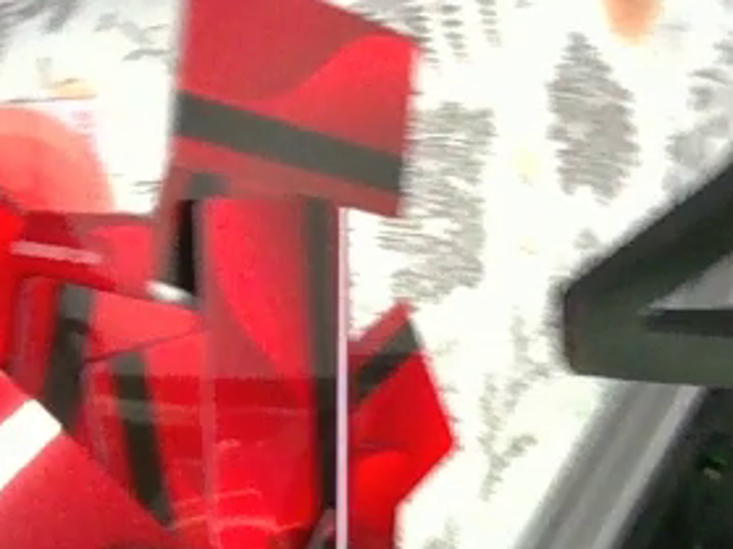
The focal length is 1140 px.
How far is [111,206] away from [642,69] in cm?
24.9

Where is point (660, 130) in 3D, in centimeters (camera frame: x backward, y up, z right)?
(-44.6, 5.6, 11.3)

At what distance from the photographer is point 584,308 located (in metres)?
0.176

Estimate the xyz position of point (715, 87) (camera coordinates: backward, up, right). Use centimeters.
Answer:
(-48.0, 7.7, 14.5)

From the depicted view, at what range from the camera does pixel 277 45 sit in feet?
0.972

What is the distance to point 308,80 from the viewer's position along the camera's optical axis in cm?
30.5

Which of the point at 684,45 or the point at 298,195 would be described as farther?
the point at 684,45

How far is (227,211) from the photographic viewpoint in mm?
282

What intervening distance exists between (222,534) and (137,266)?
0.069 metres

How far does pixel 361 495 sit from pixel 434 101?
0.119 metres

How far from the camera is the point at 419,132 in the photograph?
1.111ft

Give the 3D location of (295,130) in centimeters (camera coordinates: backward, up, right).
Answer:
(-30.2, 3.8, -1.9)

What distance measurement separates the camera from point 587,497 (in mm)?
408

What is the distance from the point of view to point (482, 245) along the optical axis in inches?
14.28

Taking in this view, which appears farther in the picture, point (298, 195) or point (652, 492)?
point (652, 492)

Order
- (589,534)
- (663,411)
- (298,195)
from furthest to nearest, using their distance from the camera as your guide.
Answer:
1. (663,411)
2. (589,534)
3. (298,195)

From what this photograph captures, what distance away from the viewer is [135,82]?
26.4cm

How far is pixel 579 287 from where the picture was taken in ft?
0.581

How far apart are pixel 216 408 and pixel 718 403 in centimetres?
25.7

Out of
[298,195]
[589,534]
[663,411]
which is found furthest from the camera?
[663,411]

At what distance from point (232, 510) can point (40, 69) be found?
11.4 cm

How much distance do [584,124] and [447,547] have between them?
0.513ft
